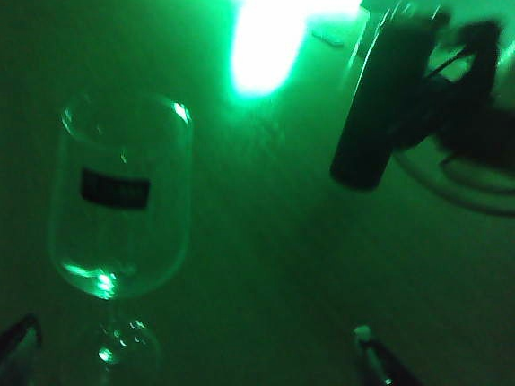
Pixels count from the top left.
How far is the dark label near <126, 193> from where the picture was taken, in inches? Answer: Close to 7.0 in.
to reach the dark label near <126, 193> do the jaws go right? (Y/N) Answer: N.
